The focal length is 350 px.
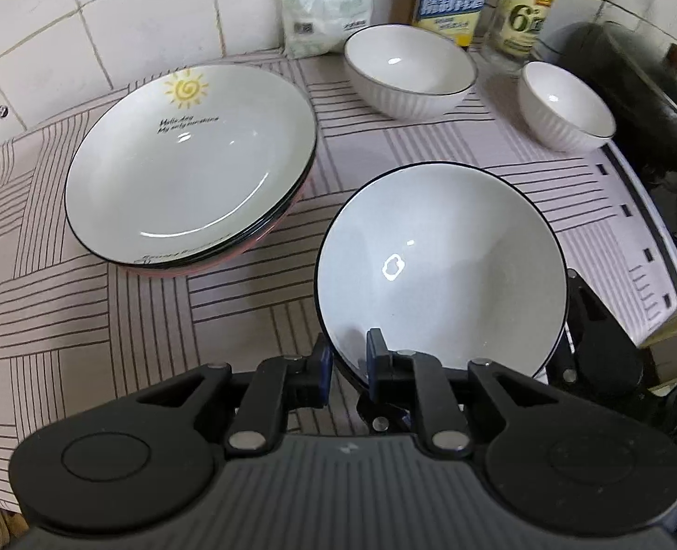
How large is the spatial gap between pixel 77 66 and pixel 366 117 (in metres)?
0.34

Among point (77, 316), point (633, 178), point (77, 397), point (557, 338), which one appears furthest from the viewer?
point (633, 178)

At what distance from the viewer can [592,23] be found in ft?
1.15

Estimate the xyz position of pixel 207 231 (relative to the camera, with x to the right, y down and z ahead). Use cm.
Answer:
(-9.4, -3.1, 23.7)

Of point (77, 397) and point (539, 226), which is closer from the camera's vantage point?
point (539, 226)

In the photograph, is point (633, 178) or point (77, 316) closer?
point (77, 316)

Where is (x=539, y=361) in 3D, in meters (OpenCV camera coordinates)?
(0.089, 0.040, 0.133)

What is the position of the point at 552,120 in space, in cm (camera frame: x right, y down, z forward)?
(19.2, -13.7, 24.7)

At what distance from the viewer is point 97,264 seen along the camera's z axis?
22.7cm

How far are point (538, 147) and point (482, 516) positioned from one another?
355 mm

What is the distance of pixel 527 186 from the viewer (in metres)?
0.27

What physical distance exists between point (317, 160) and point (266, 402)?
22.9cm

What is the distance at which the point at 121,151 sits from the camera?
0.24 meters

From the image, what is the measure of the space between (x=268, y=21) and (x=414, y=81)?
0.18 meters

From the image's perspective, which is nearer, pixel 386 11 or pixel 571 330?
pixel 571 330

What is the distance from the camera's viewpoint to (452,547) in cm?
3.6

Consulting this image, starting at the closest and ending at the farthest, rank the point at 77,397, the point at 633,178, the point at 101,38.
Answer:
1. the point at 77,397
2. the point at 101,38
3. the point at 633,178

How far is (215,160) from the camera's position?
0.827ft

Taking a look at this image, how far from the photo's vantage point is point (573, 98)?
11.10 inches

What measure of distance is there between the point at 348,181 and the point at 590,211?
0.24 metres

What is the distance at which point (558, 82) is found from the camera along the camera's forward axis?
282 mm

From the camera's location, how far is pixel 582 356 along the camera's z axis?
0.13 m

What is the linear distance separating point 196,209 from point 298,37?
0.21m
